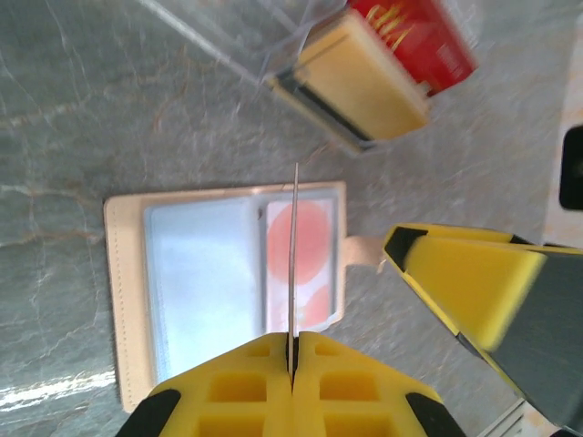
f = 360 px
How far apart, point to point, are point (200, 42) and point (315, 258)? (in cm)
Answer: 14.2 centimetres
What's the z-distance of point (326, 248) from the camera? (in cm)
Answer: 24.2 centimetres
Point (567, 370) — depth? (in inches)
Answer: 4.2 inches
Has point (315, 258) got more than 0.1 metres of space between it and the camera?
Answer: yes
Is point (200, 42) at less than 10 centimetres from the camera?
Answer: no
